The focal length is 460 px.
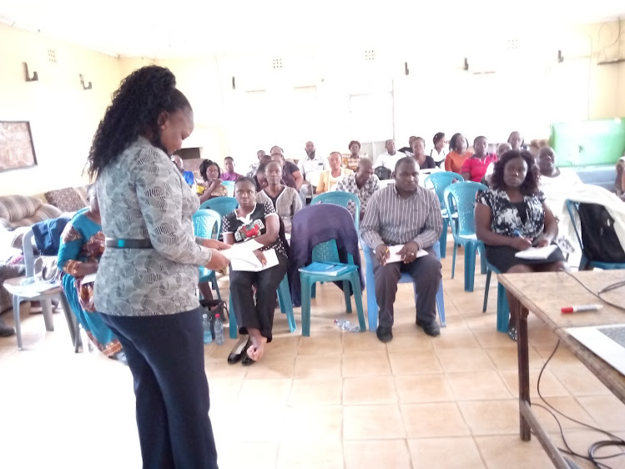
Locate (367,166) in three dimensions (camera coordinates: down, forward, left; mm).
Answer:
(-668, 4481, -541)

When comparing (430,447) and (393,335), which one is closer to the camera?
(430,447)

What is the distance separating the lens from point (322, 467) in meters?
1.81

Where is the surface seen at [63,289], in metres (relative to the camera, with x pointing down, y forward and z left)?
(0.35, 2.90, 1.58)

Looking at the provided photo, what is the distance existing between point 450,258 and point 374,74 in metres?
5.00

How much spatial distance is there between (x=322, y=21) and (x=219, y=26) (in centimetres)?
148

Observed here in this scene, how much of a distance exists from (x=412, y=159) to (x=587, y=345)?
203 centimetres

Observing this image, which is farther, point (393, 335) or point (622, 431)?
point (393, 335)

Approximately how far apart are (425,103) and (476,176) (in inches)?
138

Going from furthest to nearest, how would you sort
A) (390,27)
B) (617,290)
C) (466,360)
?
(390,27), (466,360), (617,290)

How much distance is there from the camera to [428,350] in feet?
8.95

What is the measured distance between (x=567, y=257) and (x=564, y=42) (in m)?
5.91

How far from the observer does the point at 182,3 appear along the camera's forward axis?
508 cm

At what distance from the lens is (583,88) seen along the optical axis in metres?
8.14

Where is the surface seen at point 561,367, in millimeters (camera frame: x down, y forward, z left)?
(704, 2411, -1319)

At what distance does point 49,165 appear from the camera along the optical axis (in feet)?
20.4

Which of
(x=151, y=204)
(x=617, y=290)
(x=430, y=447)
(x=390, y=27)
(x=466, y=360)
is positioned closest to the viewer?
(x=151, y=204)

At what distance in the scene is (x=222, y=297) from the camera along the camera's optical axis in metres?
3.99

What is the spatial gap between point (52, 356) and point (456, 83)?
771 centimetres

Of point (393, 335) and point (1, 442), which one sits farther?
point (393, 335)

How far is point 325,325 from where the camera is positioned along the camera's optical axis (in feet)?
10.6

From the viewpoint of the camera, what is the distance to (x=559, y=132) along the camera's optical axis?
26.1 feet

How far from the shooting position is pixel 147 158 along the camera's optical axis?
1239mm
